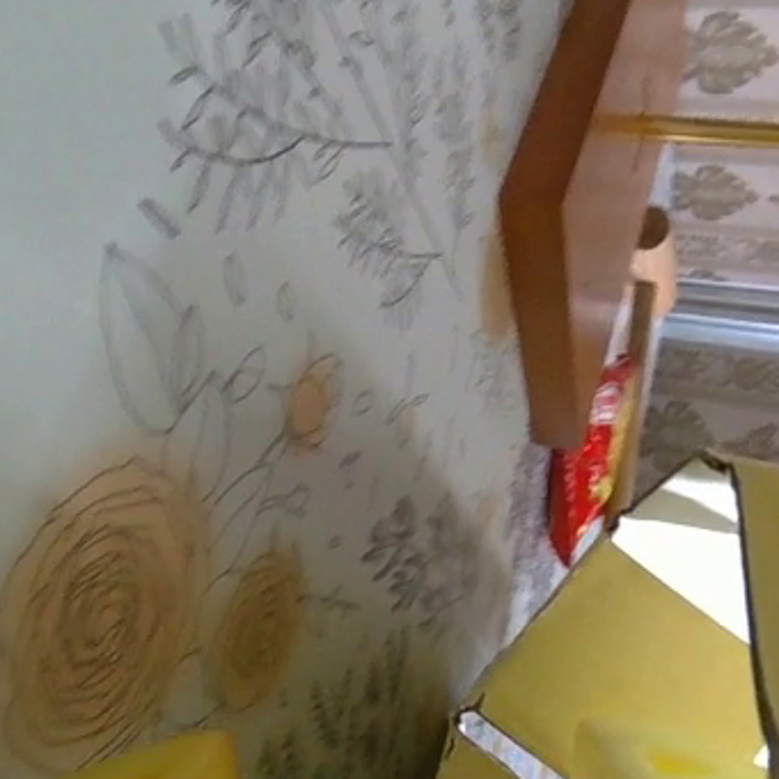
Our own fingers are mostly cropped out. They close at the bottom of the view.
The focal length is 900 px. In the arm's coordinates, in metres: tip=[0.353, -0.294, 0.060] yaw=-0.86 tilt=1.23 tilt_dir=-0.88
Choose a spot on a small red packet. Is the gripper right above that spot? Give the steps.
Small red packet: at (592, 466)
Going straight down, the gripper lands at: (81, 683)
Offset right in the image: about 0.262 m
Offset up in the image: about -0.099 m, ignoring height (the point only appears above the landing spot because of the viewpoint)
Image right, in the arm's axes = (cos(yaw), sin(yaw)) = (cos(-0.86), sin(-0.86)) = (0.652, -0.758)
Image up, in the arm's axes = (-sin(yaw), cos(yaw)) = (0.758, 0.652)
Move = offset right * image right + offset up * image up = 0.262 * (0.652, -0.758) + (-0.099) * (0.758, 0.652) = (0.096, -0.263) m
Target = tip + move = (0.353, -0.294) + (0.096, -0.263) = (0.449, -0.557) m
Length of the move = sqrt(0.096^2 + (-0.263)^2) = 0.280 m
Lined up (within 0.02 m)? 0.280 >= 0.02, so no
